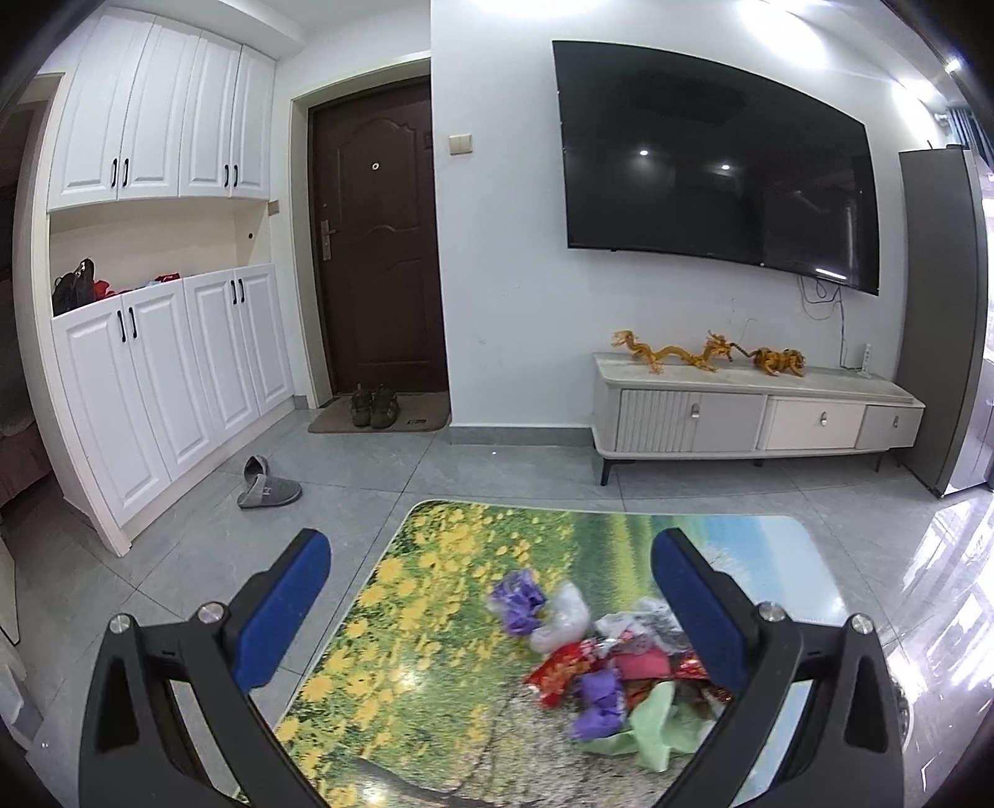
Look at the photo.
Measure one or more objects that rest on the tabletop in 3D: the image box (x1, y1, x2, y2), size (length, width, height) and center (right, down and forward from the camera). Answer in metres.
purple plastic wrapper: [573, 668, 626, 741], [0.056, 0.037, 0.035], [0.082, 0.240, 0.222] m
red snack wrapper: [523, 640, 600, 709], [0.052, 0.038, 0.049], [0.056, 0.221, 0.254] m

